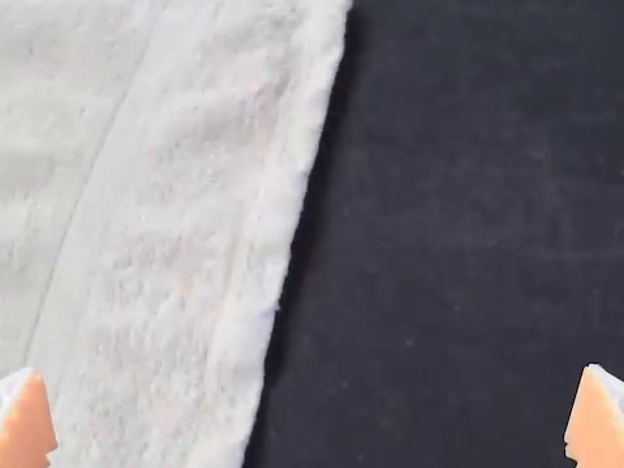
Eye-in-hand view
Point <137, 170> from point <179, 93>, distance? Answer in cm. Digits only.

3.8

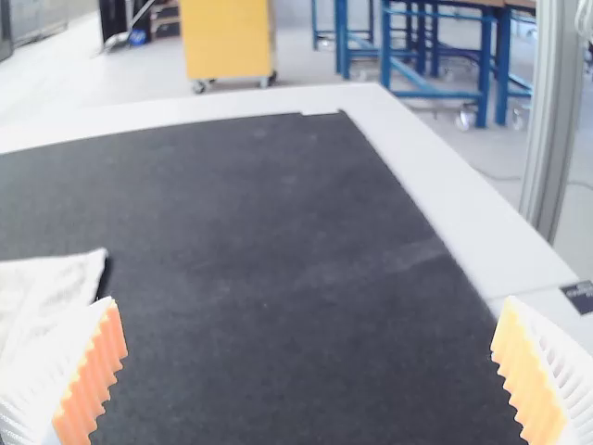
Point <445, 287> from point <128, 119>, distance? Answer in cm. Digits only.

75.5

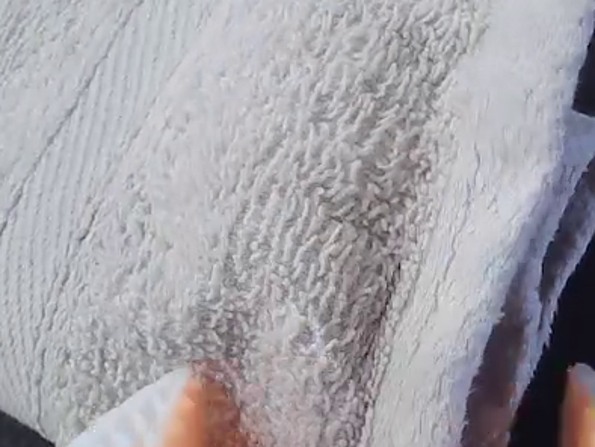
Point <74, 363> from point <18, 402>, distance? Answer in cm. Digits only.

1.9

